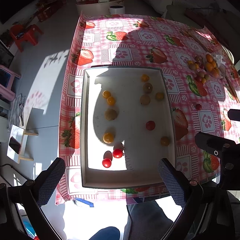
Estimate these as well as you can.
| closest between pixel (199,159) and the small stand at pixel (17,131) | pixel (199,159) |
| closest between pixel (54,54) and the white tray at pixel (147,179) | the white tray at pixel (147,179) |
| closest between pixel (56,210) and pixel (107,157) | pixel (107,157) |
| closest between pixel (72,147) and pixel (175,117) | pixel (72,147) |
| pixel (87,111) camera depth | 27.7 centimeters |
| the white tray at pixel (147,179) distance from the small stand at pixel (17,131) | 92.5 centimeters |
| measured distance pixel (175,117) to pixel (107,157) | 20.5 centimeters |
